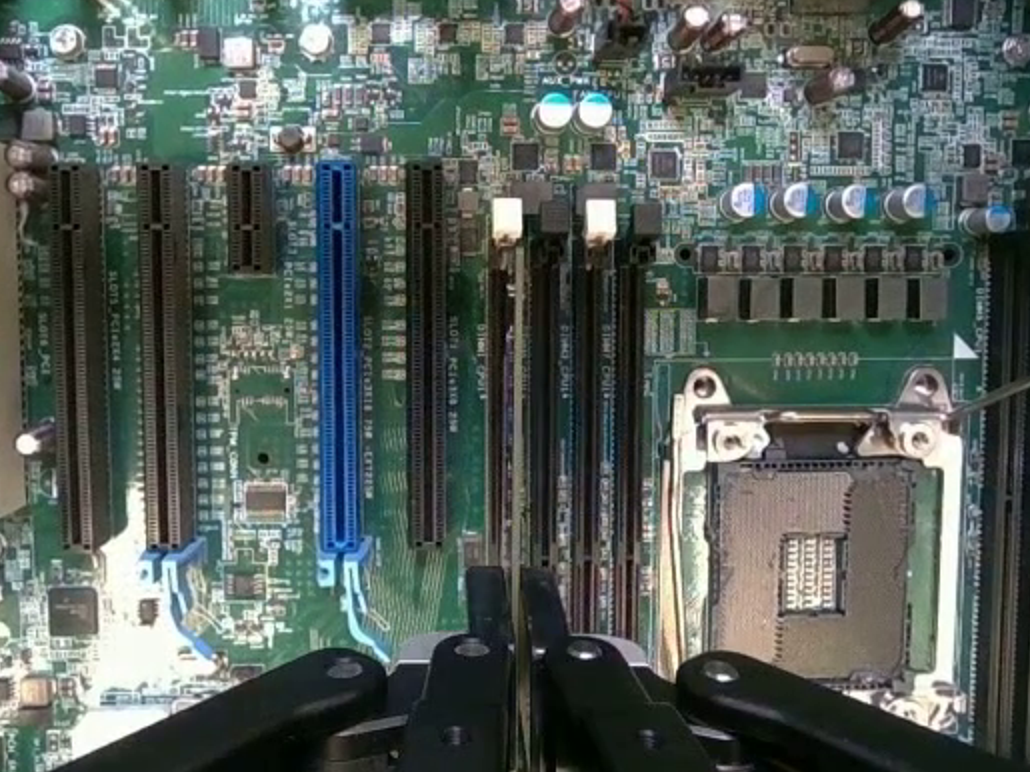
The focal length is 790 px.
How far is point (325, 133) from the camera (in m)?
0.19
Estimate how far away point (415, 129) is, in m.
0.19
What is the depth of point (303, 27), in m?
0.18
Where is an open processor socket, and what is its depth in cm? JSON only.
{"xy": [809, 553], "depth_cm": 19.4}
